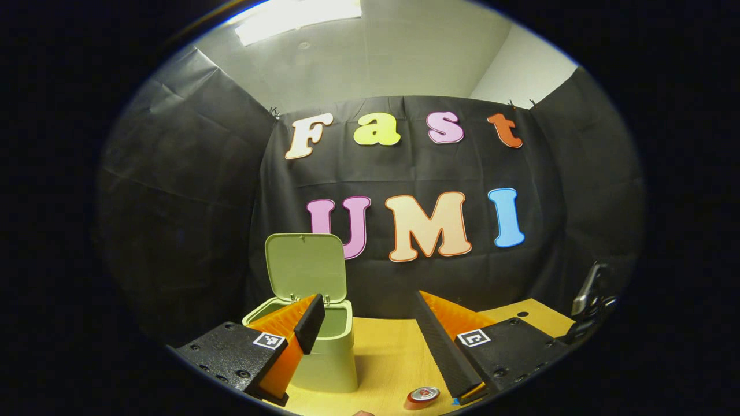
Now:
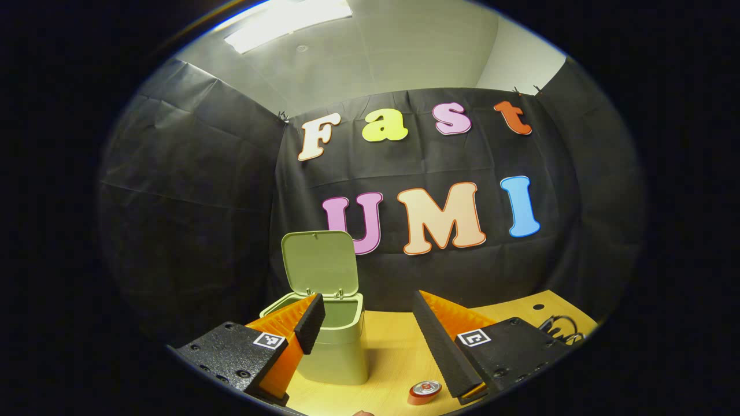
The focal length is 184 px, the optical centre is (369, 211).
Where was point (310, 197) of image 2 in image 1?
[295, 198]
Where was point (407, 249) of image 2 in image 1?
[392, 256]
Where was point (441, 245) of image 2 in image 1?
[427, 253]
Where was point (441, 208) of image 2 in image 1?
[429, 216]
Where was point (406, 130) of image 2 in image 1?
[398, 136]
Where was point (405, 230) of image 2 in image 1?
[391, 236]
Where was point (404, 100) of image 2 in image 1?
[399, 105]
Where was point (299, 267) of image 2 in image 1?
[282, 270]
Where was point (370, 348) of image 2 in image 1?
[357, 354]
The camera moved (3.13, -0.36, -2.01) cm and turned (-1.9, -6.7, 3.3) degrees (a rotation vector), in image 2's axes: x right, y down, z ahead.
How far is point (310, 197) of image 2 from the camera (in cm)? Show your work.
Match in image 1: (295, 198)
Lens distortion: small
Corrected for the turn = (295, 198) rotated by (1.9, 6.7, -3.3) degrees = (318, 196)
Parallax in x = 318 − 310 = 8 px, too small to triangulate
Depth ≈ 90.0 cm
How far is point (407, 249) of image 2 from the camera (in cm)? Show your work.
Match in image 1: (392, 256)
Lens distortion: too large to triangulate
Depth ≈ 72.3 cm
